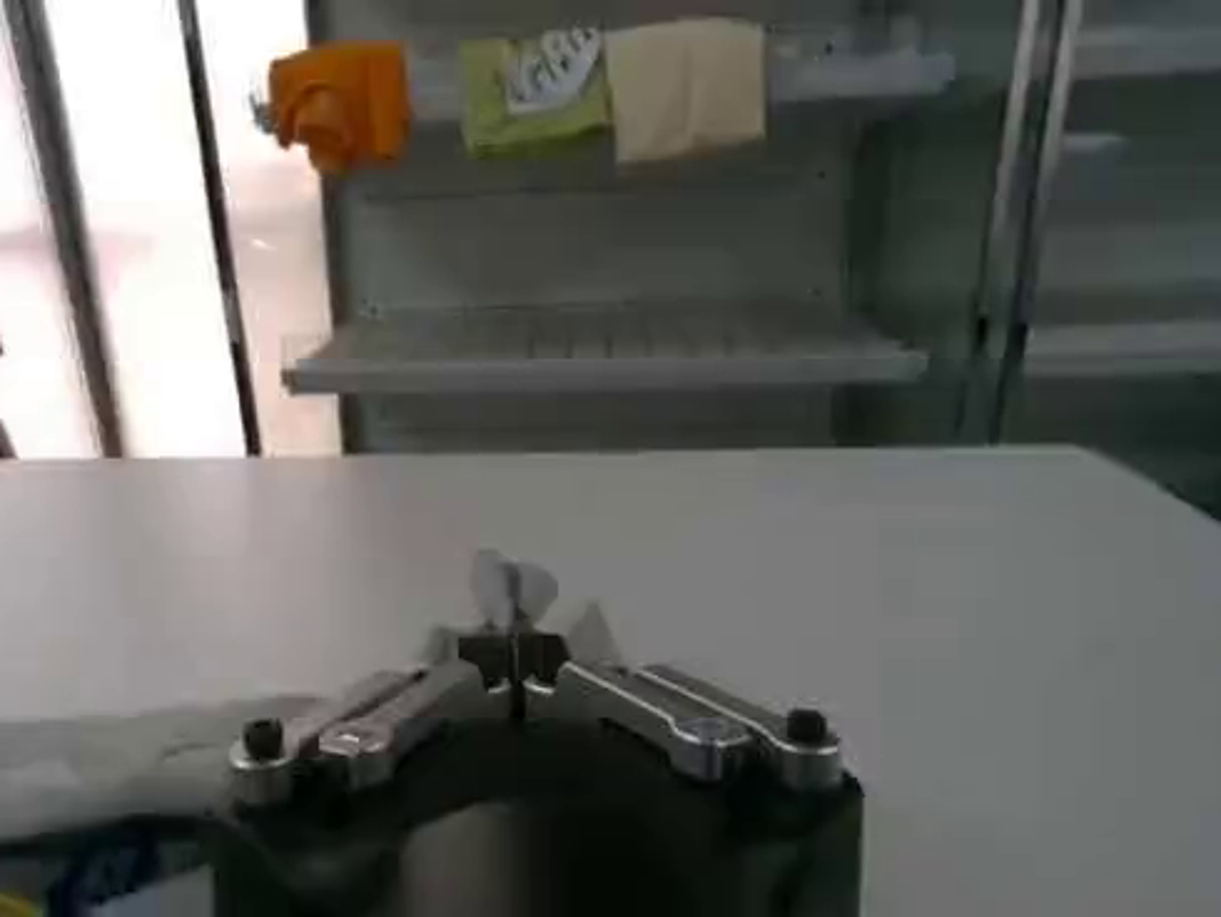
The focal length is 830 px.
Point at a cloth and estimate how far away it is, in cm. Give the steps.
Position in the image: (686, 68)
Edge pixels: (612, 97), (763, 79)
Apparent size = sqrt((763 - 612)^2 + (97 - 79)^2) = 152 px
Real size ≈ 18.6 cm
Depth = focal length * real size / apparent size = 830 * 18.6 / 152 = 101.6 cm
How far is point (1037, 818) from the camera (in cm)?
27.6
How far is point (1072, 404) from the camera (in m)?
1.43
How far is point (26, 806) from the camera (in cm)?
28.9
